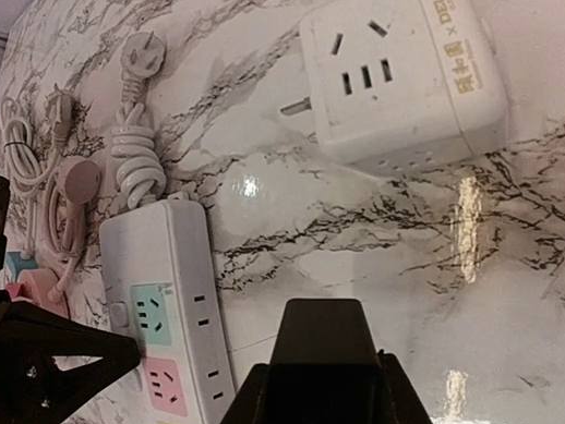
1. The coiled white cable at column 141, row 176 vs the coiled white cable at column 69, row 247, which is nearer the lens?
the coiled white cable at column 141, row 176
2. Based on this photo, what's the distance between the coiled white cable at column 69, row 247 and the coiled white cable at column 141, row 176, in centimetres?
~14 cm
